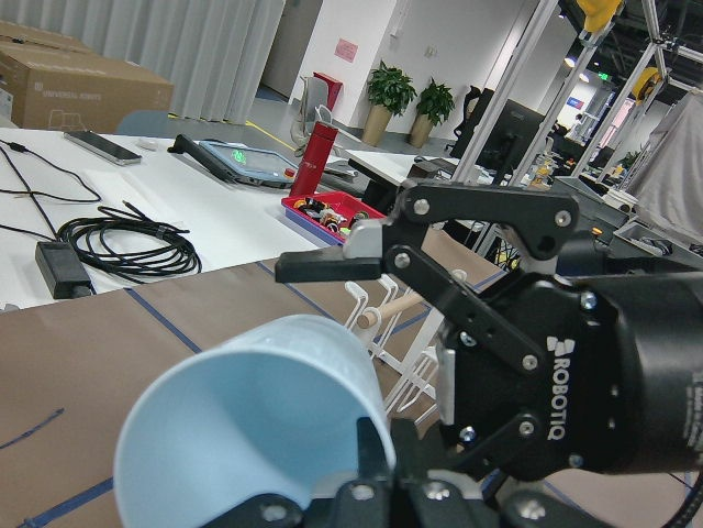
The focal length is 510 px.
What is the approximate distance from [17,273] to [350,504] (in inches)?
29.81

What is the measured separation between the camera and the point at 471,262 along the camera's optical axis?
129.2cm

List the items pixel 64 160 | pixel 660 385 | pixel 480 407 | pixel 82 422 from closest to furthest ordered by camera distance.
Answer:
pixel 660 385 < pixel 480 407 < pixel 82 422 < pixel 64 160

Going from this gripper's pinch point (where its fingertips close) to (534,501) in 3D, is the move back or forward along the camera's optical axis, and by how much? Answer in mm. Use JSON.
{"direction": "back", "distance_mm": 55}

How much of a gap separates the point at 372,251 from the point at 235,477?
92mm

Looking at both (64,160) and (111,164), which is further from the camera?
(111,164)

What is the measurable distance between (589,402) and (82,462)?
1.339 ft

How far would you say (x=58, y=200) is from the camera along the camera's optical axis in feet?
2.995

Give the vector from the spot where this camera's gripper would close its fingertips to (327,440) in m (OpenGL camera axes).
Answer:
(-0.023, -0.010, -0.037)

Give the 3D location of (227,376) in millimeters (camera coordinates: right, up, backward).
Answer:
(-47, -41, -188)

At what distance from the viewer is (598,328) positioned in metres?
0.179

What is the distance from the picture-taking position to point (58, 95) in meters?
2.475

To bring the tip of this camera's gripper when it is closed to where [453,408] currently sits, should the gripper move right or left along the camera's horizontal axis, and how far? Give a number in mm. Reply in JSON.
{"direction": "right", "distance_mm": 24}

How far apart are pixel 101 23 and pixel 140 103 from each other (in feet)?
2.715

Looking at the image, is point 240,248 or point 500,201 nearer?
point 500,201

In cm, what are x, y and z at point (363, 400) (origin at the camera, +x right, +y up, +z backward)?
(0.2, -3.5, -13.1)

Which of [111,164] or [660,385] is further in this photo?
[111,164]

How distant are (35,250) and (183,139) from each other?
2.242 ft

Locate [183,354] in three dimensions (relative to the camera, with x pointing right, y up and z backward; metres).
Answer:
(-0.196, -0.102, -0.586)

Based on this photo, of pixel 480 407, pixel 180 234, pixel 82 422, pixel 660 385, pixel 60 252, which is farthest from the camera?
pixel 180 234

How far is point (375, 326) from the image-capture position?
469 millimetres

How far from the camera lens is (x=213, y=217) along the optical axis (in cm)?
110.8

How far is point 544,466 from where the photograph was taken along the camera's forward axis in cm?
19.5

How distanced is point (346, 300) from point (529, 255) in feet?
2.233

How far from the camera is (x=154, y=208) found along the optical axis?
102.9 cm

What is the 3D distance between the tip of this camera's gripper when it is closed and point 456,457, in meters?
0.043

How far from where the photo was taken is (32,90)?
2.359m
